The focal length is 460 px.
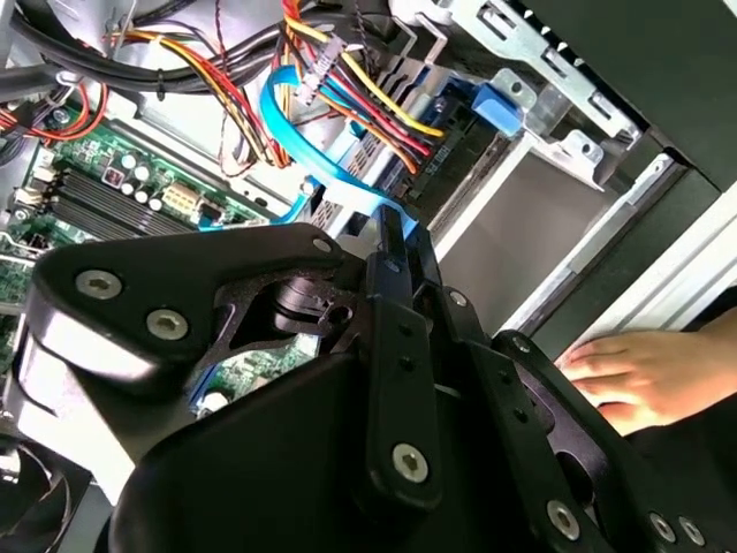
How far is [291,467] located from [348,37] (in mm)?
207

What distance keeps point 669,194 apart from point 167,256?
16.4cm

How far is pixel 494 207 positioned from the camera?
0.280 meters

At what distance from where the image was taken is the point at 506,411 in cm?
8.5

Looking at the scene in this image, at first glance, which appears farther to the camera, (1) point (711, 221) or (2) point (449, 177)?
(1) point (711, 221)

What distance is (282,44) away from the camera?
8.39 inches

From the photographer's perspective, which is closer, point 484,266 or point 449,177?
point 449,177

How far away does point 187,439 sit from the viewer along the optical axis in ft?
0.201

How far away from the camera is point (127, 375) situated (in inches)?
2.59

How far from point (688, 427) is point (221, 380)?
1.778 feet

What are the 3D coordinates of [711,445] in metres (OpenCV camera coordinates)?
(0.398, 0.198, 0.522)

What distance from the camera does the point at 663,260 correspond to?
0.387m

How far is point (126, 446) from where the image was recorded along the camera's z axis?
63mm

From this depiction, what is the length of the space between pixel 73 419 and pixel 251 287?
3.9cm

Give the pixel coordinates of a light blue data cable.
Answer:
(317,161)

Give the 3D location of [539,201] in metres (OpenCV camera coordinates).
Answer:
(0.090, -0.038, 0.238)

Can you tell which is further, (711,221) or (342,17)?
(711,221)

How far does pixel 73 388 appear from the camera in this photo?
66mm
